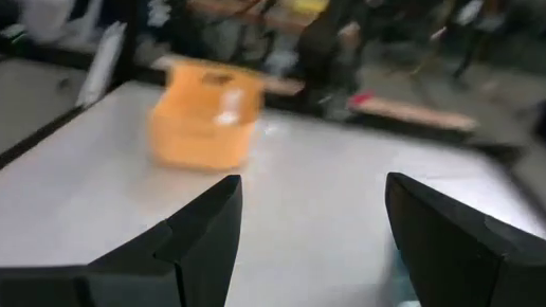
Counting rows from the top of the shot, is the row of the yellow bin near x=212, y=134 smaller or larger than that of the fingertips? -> smaller
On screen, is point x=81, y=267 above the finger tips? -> no
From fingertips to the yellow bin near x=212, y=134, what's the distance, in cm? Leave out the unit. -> 33.2
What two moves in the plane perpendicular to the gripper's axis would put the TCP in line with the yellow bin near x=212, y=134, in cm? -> left: 10.5, down: 9.4
